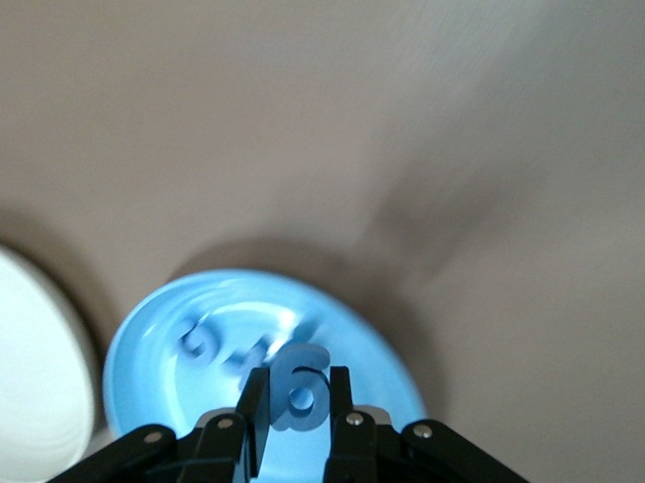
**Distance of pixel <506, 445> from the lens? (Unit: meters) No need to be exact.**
0.22 meters

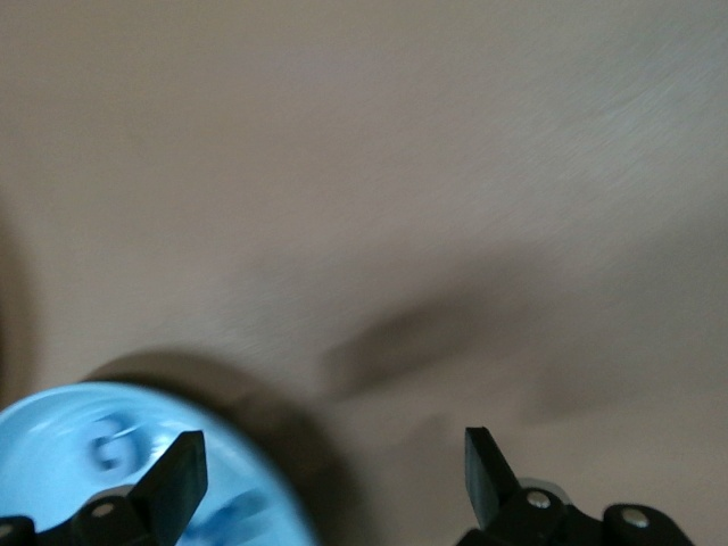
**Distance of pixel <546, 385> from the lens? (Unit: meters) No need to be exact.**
0.16 meters

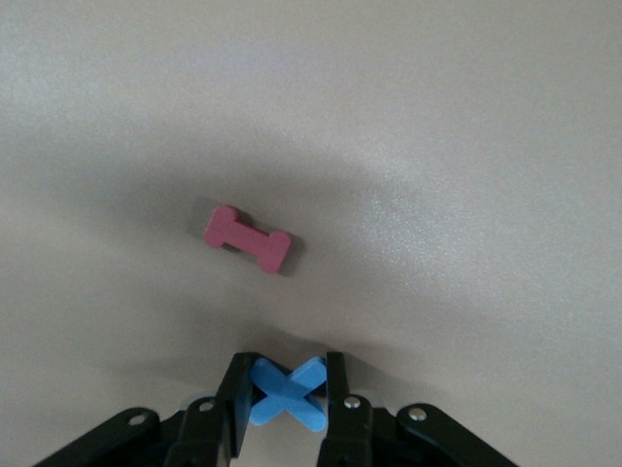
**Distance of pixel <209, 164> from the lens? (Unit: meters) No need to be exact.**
0.15 meters

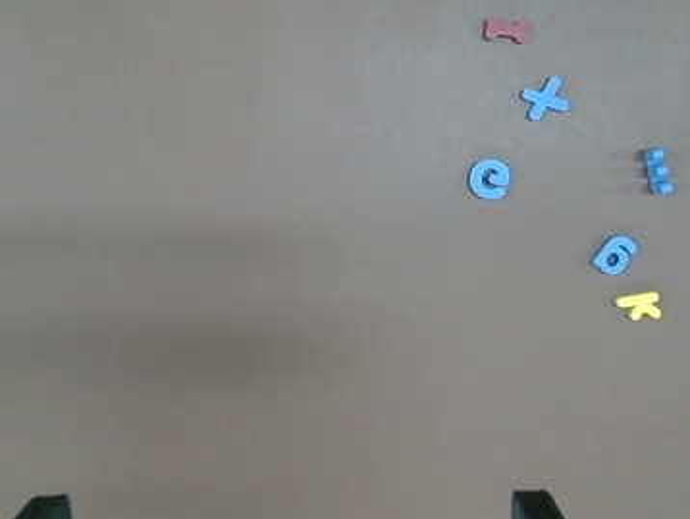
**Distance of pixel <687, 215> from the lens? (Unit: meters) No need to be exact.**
0.60 meters

